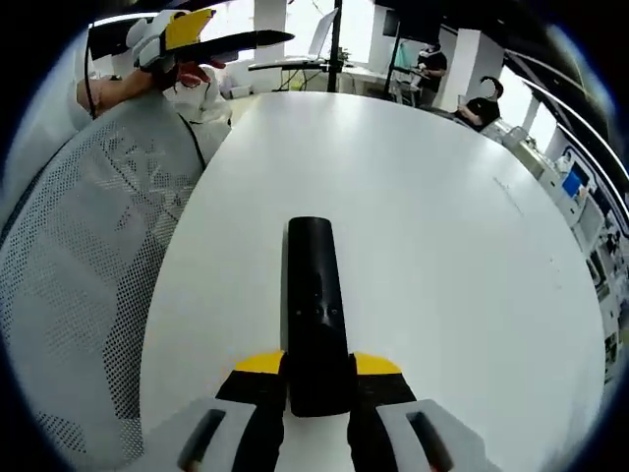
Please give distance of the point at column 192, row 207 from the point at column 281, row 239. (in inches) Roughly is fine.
Approximately 5 in
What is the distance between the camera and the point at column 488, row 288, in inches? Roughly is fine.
Approximately 6 in
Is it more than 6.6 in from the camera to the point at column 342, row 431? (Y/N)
N
